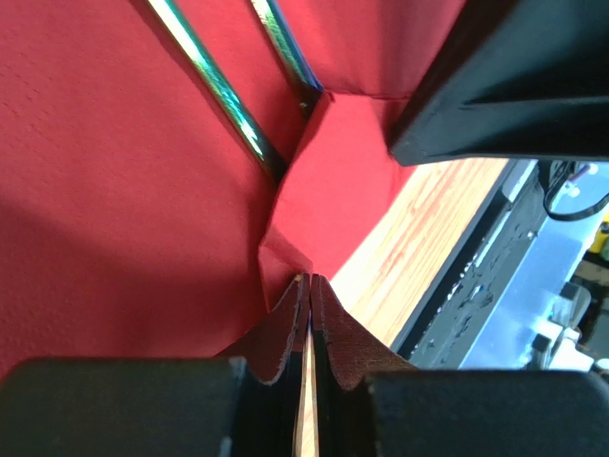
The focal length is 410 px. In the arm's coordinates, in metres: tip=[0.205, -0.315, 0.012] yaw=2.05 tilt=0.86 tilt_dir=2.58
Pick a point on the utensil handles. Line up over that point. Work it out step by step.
Utensil handles: at (224, 96)
Going straight down, the gripper lands at: (302, 280)
Offset right in the image ≈ -0.031 m
Offset up in the image ≈ 0.069 m
Image right, in the arm's axes = (cos(yaw), sin(yaw)) = (cos(2.05), sin(2.05)) = (-0.461, 0.887)
Image up, in the arm's axes = (-sin(yaw), cos(yaw)) = (-0.887, -0.461)
Move = offset right × image right + offset up × image up = -0.031 × (-0.461, 0.887) + 0.069 × (-0.887, -0.461) = (-0.047, -0.059) m
New position = tip + move = (0.205, -0.315) + (-0.047, -0.059) = (0.158, -0.374) m
Distance to move = √((-0.047)² + (-0.059)²) = 0.075 m
Lined up already (within 0.02 m)? 0.075 ≥ 0.02, so no
